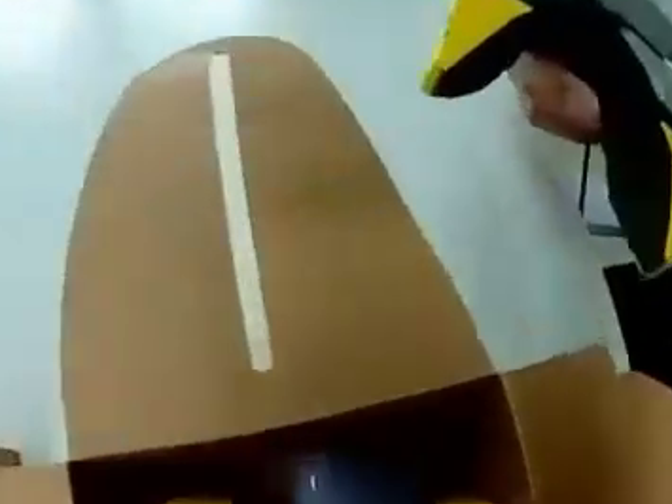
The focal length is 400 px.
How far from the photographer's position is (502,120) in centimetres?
25.0

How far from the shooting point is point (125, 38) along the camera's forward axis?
0.281 m

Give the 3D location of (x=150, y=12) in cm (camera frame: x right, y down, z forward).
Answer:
(-17.4, -24.0, 30.8)

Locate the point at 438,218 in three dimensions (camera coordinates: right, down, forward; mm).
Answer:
(52, -18, 201)

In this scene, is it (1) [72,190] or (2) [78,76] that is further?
(2) [78,76]

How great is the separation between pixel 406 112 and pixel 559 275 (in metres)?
0.134

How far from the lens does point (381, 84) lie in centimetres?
25.5

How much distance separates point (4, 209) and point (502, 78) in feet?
1.200

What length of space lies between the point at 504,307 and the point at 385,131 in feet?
0.397

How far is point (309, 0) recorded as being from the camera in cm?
32.0

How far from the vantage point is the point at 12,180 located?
199 millimetres

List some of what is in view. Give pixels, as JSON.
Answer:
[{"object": "open brown paper box", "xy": [239, 260]}]

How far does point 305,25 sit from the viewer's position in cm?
29.2

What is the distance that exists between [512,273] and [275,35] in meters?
0.245

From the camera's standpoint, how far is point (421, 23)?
0.312m

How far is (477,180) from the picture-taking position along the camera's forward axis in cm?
21.8

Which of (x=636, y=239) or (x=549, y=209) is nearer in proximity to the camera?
(x=636, y=239)

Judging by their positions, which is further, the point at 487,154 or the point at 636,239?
the point at 487,154
